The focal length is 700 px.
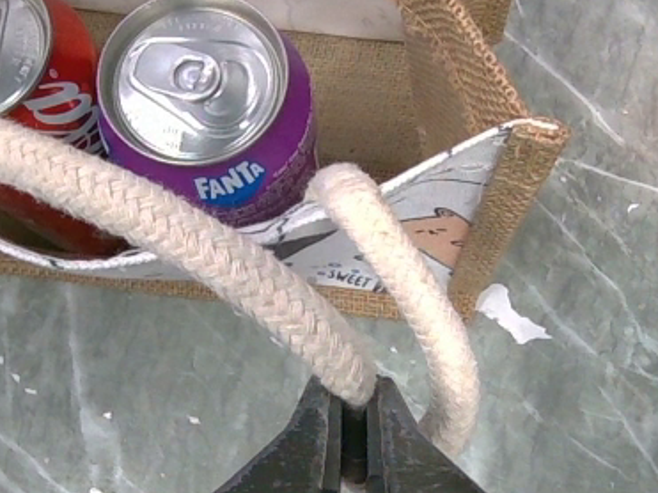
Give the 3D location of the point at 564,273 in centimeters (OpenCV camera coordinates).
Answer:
(10.3, 1.2, 29.7)

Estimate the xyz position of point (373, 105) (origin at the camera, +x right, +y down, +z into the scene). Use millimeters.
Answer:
(20, -63, 320)

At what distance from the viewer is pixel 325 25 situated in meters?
0.324

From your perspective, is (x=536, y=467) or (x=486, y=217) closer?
(x=486, y=217)

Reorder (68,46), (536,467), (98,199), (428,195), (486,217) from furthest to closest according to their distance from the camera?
(536,467), (68,46), (486,217), (428,195), (98,199)

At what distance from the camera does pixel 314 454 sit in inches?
3.78

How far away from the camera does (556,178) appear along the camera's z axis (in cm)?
30.9

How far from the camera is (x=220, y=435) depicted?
0.286 meters

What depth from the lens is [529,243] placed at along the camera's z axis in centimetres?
30.1

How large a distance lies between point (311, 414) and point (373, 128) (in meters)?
0.219

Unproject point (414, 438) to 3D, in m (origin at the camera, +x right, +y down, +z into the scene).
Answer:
(0.013, 0.030, 0.107)

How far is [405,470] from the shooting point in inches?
3.60

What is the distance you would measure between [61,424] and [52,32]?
0.162 meters

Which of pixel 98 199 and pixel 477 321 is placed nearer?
pixel 98 199

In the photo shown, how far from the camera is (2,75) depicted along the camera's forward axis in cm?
20.5

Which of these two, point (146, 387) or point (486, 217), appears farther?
point (146, 387)

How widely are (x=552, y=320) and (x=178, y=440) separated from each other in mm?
166

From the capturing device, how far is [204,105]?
20.0 centimetres

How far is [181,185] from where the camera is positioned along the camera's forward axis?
0.202 meters

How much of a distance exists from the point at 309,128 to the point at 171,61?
4.3cm

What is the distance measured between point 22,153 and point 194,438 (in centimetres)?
19.1

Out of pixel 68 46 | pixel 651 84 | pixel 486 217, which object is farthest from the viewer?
pixel 651 84

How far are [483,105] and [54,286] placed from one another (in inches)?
8.56
